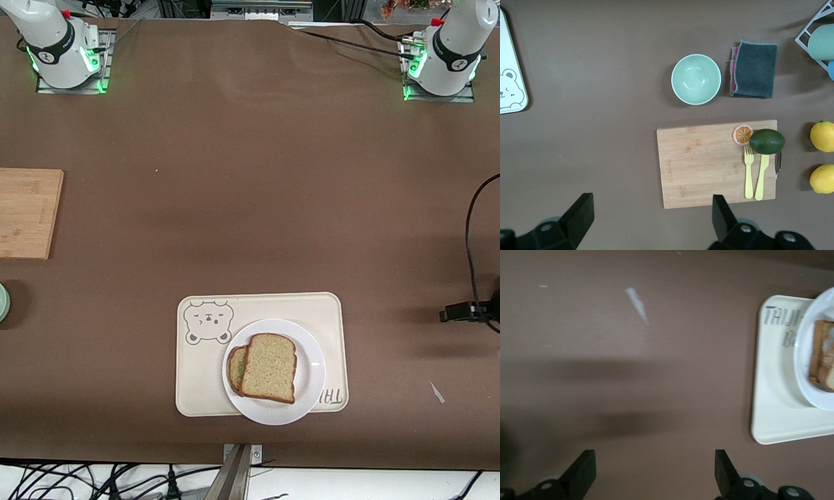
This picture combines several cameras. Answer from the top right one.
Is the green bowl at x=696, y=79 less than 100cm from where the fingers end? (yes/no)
Yes.

